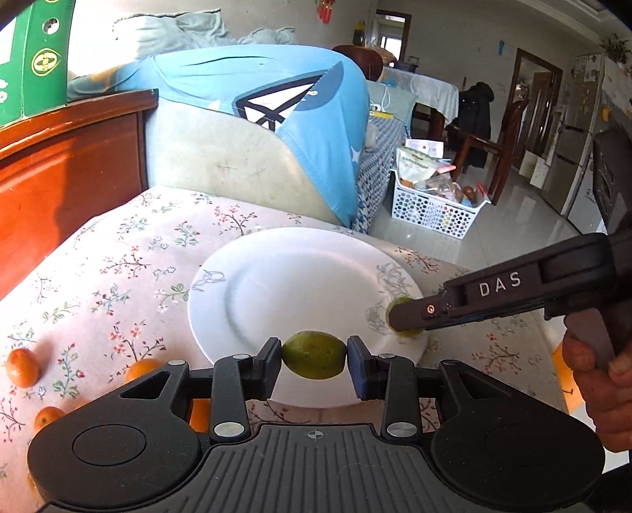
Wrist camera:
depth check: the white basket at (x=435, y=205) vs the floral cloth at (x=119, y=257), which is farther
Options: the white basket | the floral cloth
the white basket
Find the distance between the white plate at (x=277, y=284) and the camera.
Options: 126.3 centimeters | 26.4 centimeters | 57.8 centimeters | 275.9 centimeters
26.4 centimeters
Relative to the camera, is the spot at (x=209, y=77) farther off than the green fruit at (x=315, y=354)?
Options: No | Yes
Yes
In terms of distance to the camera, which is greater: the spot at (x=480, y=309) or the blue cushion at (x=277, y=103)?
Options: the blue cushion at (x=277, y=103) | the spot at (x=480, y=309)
the blue cushion at (x=277, y=103)
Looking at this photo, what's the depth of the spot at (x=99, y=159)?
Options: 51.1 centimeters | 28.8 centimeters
28.8 centimeters
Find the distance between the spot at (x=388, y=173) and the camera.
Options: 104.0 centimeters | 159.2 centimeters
104.0 centimeters
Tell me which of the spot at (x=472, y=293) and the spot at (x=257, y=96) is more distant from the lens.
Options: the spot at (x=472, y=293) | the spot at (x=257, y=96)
the spot at (x=257, y=96)
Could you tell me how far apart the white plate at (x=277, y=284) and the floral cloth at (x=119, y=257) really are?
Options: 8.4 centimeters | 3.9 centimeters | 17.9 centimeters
17.9 centimeters
